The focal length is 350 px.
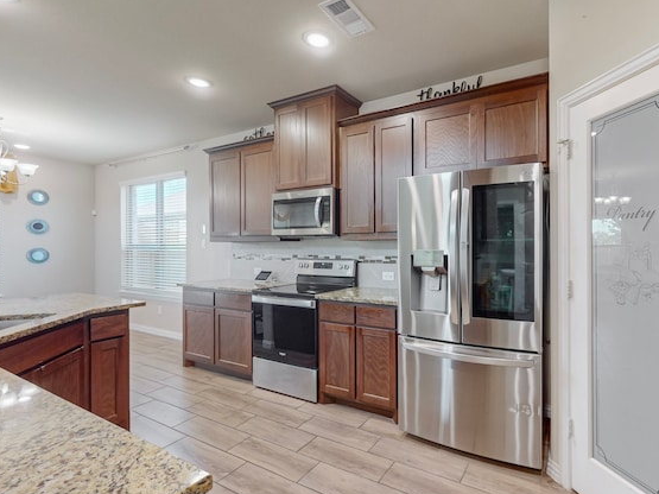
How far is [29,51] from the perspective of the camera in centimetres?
253

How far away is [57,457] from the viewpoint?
0.65m

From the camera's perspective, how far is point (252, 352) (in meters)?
3.38

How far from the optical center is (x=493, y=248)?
2211mm

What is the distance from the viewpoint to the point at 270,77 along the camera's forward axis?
299 centimetres

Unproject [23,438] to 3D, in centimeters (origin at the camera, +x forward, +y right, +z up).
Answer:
(71, -62, -39)

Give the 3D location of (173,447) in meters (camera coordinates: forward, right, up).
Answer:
(2.35, -1.04, -1.33)

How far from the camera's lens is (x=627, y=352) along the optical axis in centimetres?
166

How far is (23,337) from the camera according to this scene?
1.67 metres

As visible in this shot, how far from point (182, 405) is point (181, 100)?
2796 millimetres

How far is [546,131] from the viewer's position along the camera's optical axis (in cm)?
233

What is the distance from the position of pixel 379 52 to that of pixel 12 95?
3336 mm

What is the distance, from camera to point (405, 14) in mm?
2179

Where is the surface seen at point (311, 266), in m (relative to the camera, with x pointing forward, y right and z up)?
(3.75, -0.19, -0.21)

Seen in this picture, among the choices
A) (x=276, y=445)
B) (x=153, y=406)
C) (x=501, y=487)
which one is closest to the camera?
(x=501, y=487)

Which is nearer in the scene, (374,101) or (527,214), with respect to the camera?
(527,214)

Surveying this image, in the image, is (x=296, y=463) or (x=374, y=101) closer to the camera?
(x=296, y=463)

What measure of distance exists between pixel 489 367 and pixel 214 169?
3.47m

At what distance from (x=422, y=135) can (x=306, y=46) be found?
3.57 ft

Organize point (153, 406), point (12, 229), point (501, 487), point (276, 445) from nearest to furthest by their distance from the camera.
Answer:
point (501, 487) → point (276, 445) → point (153, 406) → point (12, 229)

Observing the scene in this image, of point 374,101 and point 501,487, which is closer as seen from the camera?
point 501,487

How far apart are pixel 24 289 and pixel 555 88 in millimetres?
6811

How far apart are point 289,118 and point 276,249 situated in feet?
4.79
